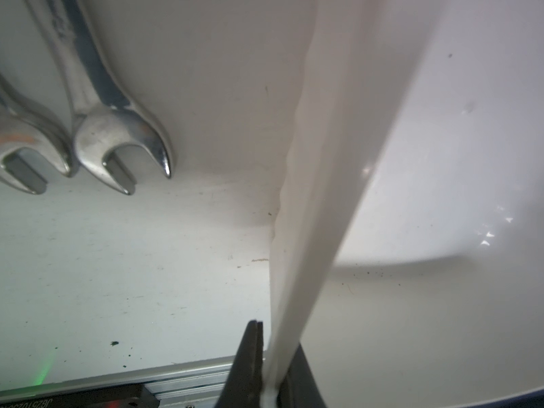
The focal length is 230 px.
From the viewpoint of this photo, the spot at (241, 335) is 0.183 meters away.
The spot at (108, 67) appears at a camera distance of 0.072 meters.
The depth of the spot at (120, 150) is 0.087 meters.
Along the camera's viewing axis, the spot at (233, 203) is 0.108 meters out.
From where the picture was taken, the spot at (434, 194) is about 0.113 meters away.
Given the spot at (494, 32) and the spot at (269, 266), the farther one from the lens is the spot at (269, 266).
Taking depth into account, the spot at (269, 266) and the spot at (241, 335) are 0.081 meters apart.
